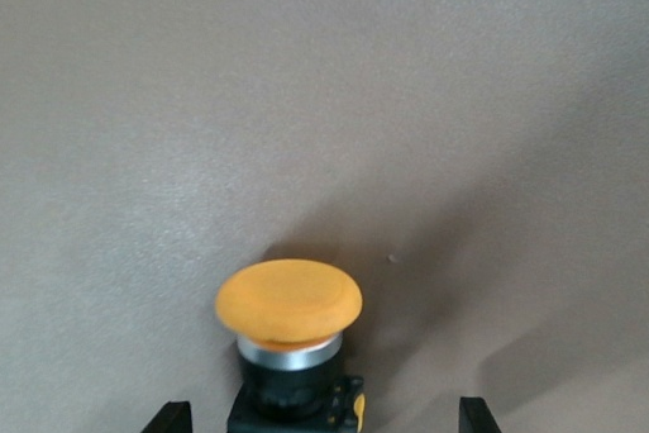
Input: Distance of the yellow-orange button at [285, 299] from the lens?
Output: 4.9 in
